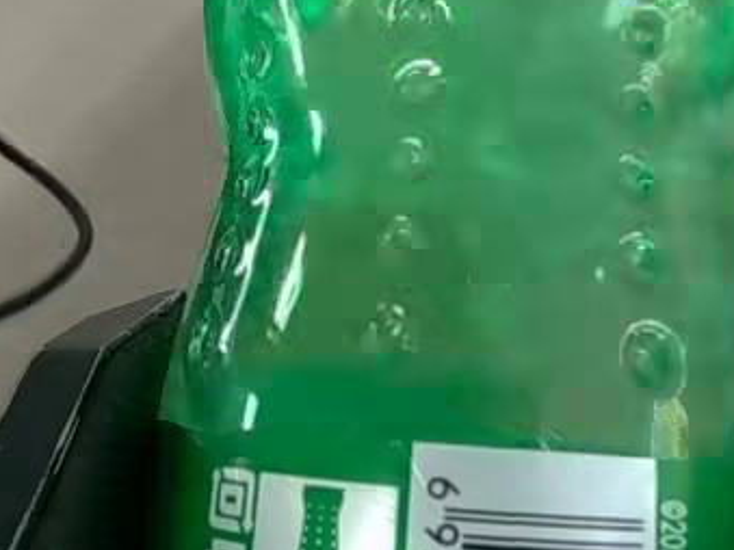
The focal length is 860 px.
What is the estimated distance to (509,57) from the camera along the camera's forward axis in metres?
0.067

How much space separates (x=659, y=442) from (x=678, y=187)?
0.021m

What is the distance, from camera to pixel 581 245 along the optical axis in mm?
65

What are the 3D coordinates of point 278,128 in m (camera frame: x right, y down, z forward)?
(-0.007, -0.012, 0.072)

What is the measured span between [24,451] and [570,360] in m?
0.040

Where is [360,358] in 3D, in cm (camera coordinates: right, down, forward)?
(0.0, 0.6, 6.3)

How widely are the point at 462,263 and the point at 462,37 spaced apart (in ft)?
0.061

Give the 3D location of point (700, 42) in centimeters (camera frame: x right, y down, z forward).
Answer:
(2.8, -2.0, 7.1)

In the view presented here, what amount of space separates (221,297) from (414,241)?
17 millimetres

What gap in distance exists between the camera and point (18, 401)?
0.067 meters

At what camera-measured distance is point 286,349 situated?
64mm

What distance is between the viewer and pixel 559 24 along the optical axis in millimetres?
68

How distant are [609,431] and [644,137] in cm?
2.4

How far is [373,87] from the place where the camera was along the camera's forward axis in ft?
0.226

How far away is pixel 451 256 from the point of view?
64 mm

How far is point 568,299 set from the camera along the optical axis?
0.209ft

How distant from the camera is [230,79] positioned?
78 mm
